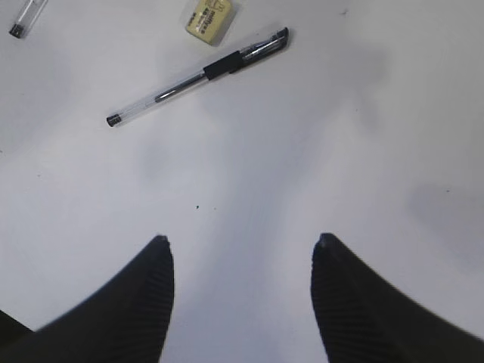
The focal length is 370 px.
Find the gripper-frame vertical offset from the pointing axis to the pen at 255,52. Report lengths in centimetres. up 3.7
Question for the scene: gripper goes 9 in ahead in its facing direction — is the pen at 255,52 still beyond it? no
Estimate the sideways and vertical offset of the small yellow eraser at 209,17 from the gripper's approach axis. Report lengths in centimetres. left 1.8, up 6.1
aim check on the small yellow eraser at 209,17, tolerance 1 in no
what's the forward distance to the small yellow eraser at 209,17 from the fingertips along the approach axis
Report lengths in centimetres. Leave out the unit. 19.1
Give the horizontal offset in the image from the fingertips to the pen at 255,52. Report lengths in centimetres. right 1.6
